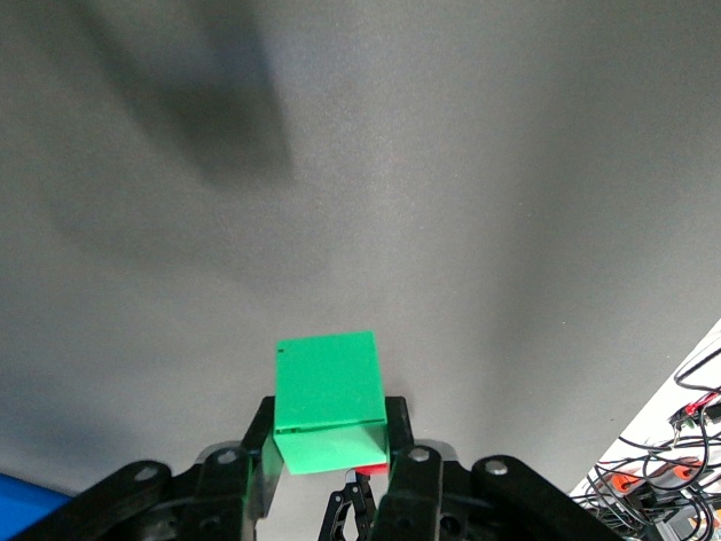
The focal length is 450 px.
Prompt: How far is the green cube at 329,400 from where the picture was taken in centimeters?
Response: The camera is 13.4 centimetres from the green cube at 329,400.

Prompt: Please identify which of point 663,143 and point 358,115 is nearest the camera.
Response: It's point 358,115.

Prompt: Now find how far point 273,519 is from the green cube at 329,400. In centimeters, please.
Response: It's about 53.0 centimetres.

